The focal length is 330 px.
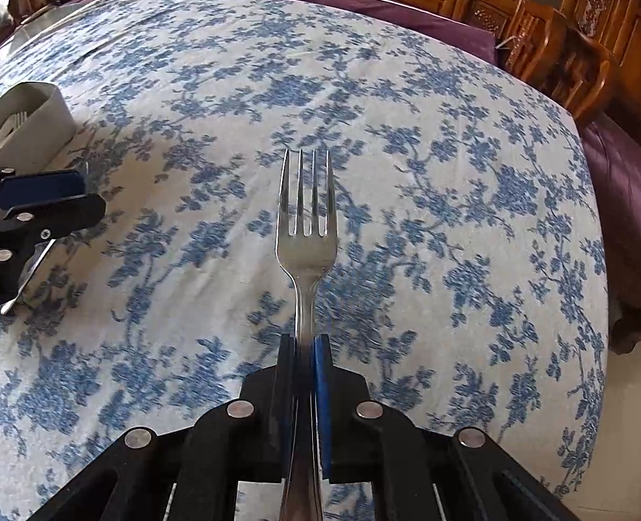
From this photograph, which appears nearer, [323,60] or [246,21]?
[323,60]

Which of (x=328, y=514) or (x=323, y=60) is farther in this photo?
(x=323, y=60)

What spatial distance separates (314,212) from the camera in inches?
6.20

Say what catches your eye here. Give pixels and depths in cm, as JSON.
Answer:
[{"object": "steel fork", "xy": [307, 253], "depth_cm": 15.0}, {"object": "round table", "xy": [411, 128], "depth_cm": 27.6}]

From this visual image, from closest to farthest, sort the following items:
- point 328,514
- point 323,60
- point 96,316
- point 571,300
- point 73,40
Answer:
point 328,514 < point 96,316 < point 571,300 < point 323,60 < point 73,40

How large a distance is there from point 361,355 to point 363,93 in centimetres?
24.9

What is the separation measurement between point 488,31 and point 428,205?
978 mm

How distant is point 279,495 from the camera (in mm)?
135

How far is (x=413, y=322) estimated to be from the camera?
189 mm

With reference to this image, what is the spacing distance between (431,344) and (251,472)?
14.5 cm

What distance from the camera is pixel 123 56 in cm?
31.4

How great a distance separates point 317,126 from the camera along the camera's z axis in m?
0.26

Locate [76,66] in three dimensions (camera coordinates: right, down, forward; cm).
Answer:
(-33.8, -27.7, 30.5)

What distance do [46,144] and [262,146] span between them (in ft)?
0.67

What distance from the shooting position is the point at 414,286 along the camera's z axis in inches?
7.90

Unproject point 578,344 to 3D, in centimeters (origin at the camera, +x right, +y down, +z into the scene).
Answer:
(20.3, 6.5, 19.3)

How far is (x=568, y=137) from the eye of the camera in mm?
336

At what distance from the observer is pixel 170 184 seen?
21.7cm
